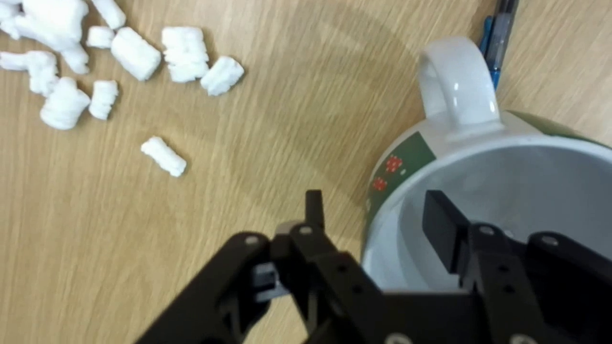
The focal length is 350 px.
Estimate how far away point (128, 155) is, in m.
0.248
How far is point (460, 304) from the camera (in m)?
0.091
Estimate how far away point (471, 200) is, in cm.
22.0
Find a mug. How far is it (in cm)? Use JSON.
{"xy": [519, 171], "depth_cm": 20.0}
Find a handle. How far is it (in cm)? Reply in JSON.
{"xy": [457, 91], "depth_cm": 13.4}
